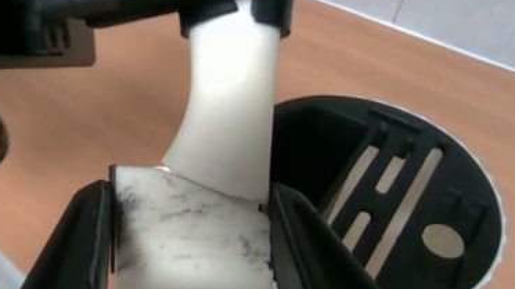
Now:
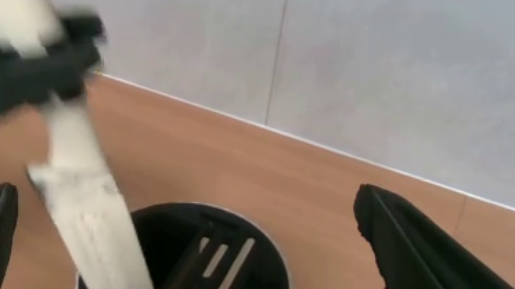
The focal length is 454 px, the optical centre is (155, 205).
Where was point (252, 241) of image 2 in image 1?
[439, 152]
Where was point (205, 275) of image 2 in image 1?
[379, 190]
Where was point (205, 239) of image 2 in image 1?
[373, 149]
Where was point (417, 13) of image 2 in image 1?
out of view
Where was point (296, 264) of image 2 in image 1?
hidden
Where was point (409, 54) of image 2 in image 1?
out of view
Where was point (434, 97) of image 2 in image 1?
out of view
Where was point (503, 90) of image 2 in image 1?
out of view
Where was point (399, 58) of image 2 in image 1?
out of view
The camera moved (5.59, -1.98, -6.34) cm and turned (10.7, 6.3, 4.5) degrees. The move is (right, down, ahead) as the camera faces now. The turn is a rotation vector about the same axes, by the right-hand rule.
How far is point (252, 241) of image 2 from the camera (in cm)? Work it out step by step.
Match in image 1: (439, 152)
Lens distortion: small
Without the rotation = (439, 152) rotated by (-10.7, -6.3, -4.5) degrees = (370, 219)
Shift in x = 370 − 252 = 118 px
Pixels from centre = 370 − 155 = 215 px
Depth = (focal length × move right − pixels from centre × move ahead) ÷ shift = (454 × 5.59 − 215 × (-6.34)) ÷ 118 = (2537.86 − (-1363.1)) ÷ 118 = 3900.96 ÷ 118 = 33.1 cm
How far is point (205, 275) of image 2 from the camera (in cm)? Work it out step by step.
Match in image 1: (379, 190)
Lens distortion: small
Without the rotation = (379, 190) rotated by (-10.7, -6.3, -4.5) degrees = (323, 259)
Shift in x = 323 − 205 = 118 px
Pixels from centre = 323 − 155 = 168 px
Depth = (focal length × move right − pixels from centre × move ahead) ÷ shift = (454 × 5.59 − 168 × (-6.34)) ÷ 118 = (2537.86 − (-1065.12)) ÷ 118 = 3602.98 ÷ 118 = 30.5 cm
